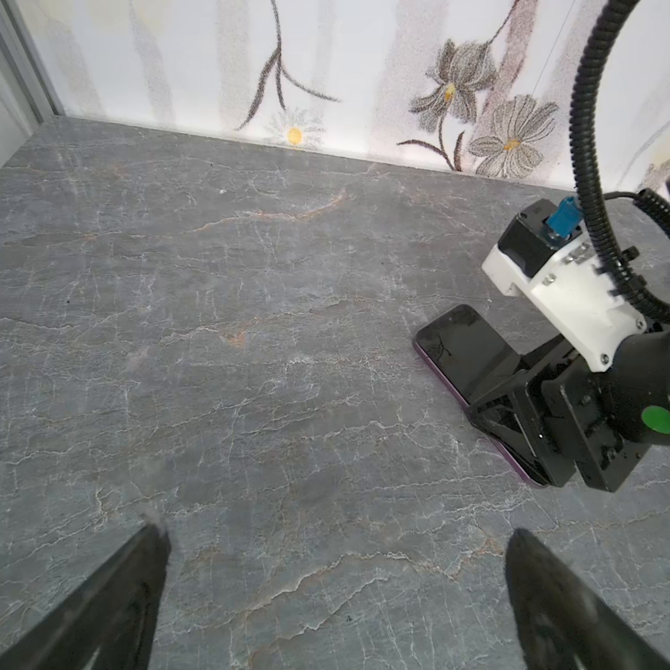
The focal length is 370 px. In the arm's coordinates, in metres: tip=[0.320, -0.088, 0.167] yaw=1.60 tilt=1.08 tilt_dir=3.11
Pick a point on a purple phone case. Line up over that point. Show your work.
Purple phone case: at (426, 359)
Spot straight below the gripper: (298, 586)
Offset right in the image ≈ 0.099 m
Offset up in the image ≈ 0.151 m
Image right, in the arm's axes = (cos(yaw), sin(yaw)) = (cos(1.60), sin(1.60)) = (-0.029, 1.000)
Image up, in the arm's axes = (-sin(yaw), cos(yaw)) = (-1.000, -0.029)
Move = offset right × image right + offset up × image up = 0.099 × (-0.029, 1.000) + 0.151 × (-1.000, -0.029) = (-0.154, 0.095) m
Target = tip + move = (0.320, -0.088) + (-0.154, 0.095) = (0.166, 0.007) m
Length of the move = √((-0.154)² + 0.095²) = 0.181 m
Already lined up (within 0.02 m)? 0.181 ≥ 0.02, so no
